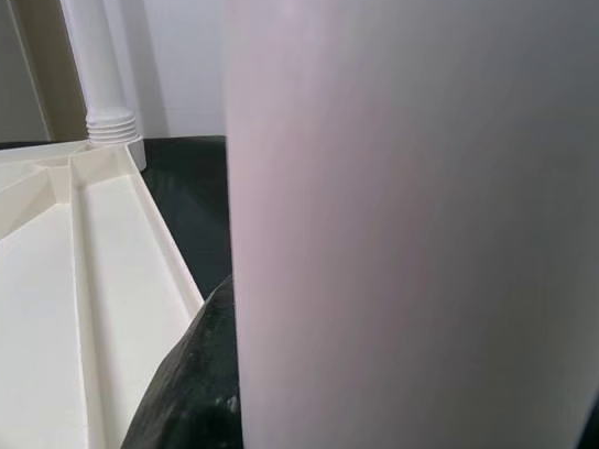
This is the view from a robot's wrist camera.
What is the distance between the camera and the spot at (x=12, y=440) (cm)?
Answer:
16.6cm
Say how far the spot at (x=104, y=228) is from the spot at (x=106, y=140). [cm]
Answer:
13.3cm
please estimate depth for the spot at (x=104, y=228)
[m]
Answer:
0.317m
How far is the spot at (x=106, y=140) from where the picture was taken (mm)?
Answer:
415mm
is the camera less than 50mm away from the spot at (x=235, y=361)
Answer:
nope
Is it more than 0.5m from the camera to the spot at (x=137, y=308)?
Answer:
nope
